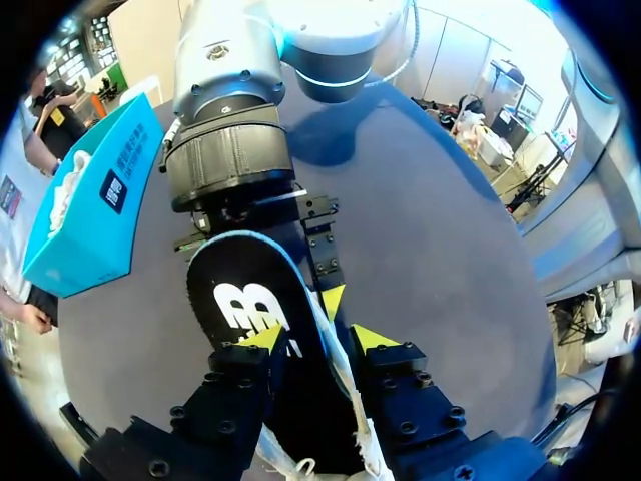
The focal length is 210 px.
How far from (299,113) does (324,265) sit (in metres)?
0.348

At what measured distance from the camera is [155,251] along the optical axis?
23.5 centimetres

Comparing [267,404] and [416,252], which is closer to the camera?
[267,404]

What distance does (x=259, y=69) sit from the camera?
0.104 m

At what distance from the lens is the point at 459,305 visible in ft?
0.693

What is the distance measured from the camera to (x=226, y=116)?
0.361ft

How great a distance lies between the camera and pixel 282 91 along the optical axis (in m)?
0.138

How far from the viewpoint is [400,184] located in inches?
11.32

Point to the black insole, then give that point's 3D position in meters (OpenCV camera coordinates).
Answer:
[244, 301], at (-0.036, 0.027, 0.096)

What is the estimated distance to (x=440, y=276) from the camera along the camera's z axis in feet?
0.748

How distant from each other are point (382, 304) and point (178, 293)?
238 millimetres

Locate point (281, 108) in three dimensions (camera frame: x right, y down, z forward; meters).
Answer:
(-0.078, -0.291, 0.379)

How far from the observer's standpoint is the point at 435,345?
0.192 metres

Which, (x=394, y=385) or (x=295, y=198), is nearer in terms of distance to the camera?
(x=394, y=385)

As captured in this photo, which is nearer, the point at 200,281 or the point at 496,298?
the point at 200,281

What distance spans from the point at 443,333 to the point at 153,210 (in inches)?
17.49

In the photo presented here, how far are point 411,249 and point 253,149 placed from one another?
221 mm

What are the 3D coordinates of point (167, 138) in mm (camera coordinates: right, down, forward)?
(-131, -92, 132)
